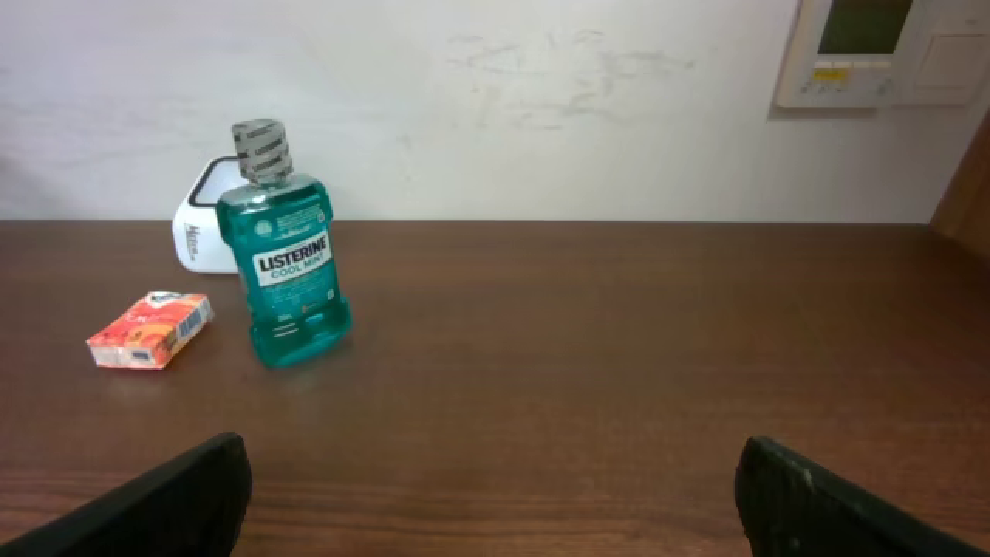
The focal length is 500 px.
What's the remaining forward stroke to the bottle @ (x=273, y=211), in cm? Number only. 24.5
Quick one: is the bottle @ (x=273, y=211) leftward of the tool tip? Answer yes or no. yes
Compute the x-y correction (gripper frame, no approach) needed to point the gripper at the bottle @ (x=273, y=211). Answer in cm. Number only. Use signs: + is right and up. -14.5, -2.6
